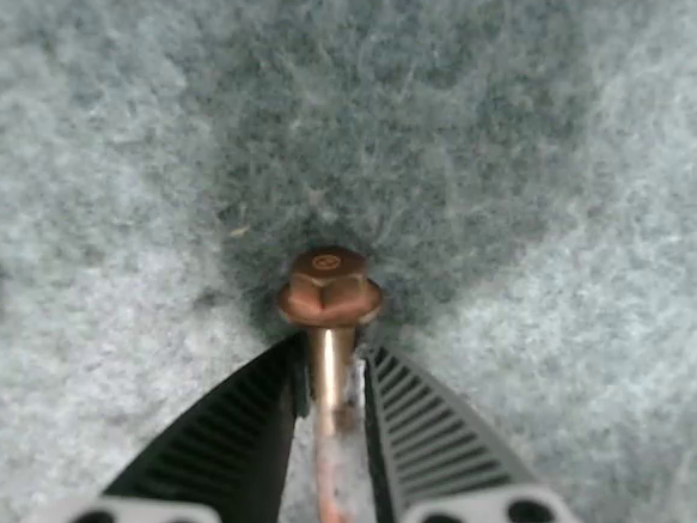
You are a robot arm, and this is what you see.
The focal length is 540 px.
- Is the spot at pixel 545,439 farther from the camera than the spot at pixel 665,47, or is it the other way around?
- the spot at pixel 545,439
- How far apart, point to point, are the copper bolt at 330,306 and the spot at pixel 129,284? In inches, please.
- 1.6 in
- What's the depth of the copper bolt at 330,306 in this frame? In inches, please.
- 4.0 in
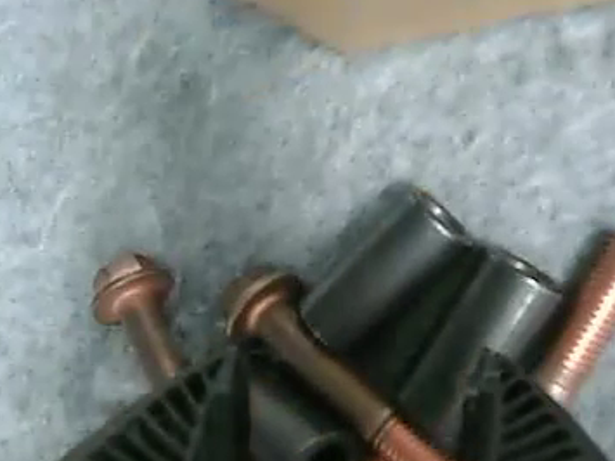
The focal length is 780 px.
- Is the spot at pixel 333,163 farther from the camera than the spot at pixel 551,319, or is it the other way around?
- the spot at pixel 333,163
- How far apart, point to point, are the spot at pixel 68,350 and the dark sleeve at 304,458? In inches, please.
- 3.5 in
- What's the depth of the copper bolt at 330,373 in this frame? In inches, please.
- 6.3 in
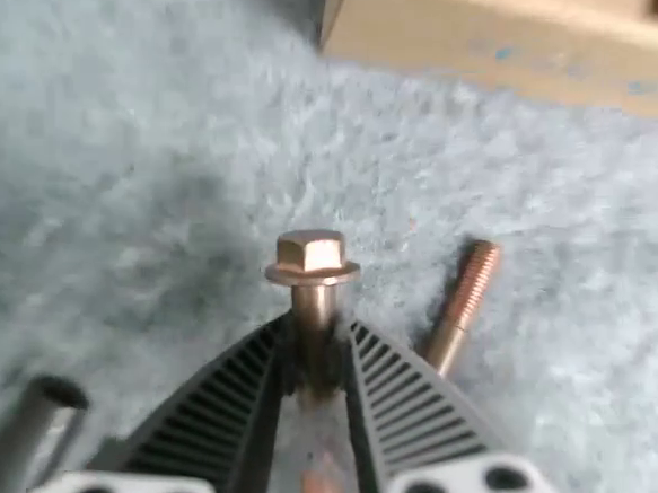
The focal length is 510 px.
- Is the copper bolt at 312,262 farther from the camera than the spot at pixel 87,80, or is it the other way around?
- the spot at pixel 87,80
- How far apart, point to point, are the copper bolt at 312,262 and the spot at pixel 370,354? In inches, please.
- 0.9 in
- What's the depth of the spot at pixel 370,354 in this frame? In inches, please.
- 4.3 in
